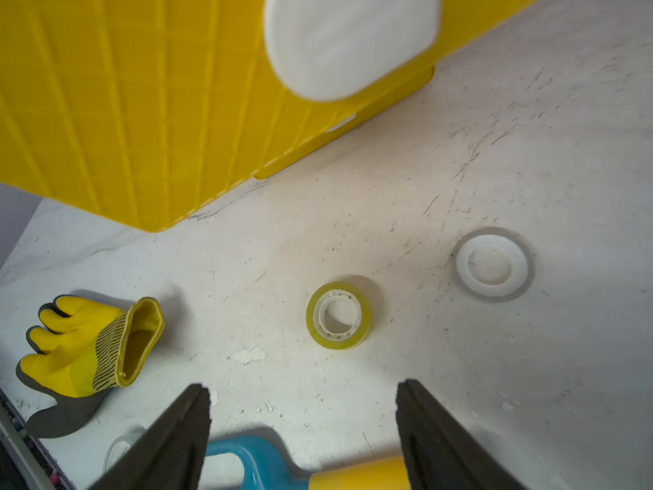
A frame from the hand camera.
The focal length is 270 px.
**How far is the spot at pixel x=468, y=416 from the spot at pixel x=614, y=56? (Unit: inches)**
10.2 inches

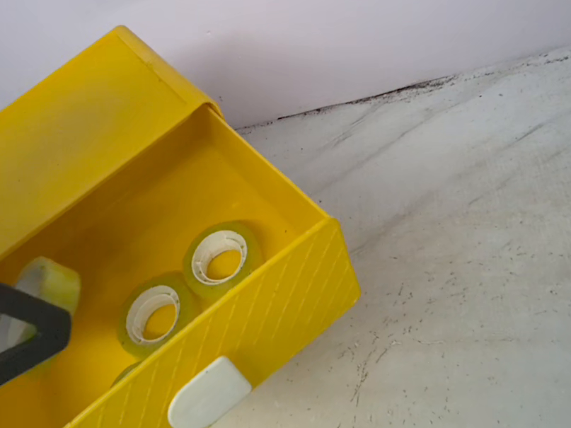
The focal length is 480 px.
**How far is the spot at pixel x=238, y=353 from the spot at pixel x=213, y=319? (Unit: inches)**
1.1 inches

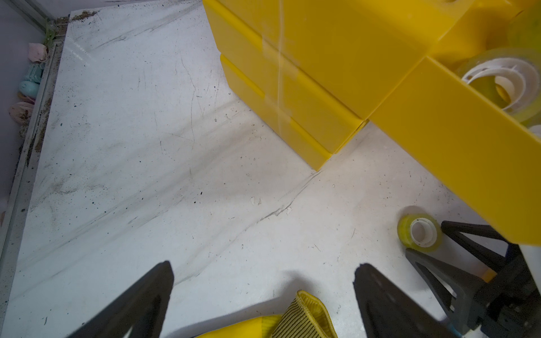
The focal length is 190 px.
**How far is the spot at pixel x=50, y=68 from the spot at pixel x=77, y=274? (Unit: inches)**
15.3 inches

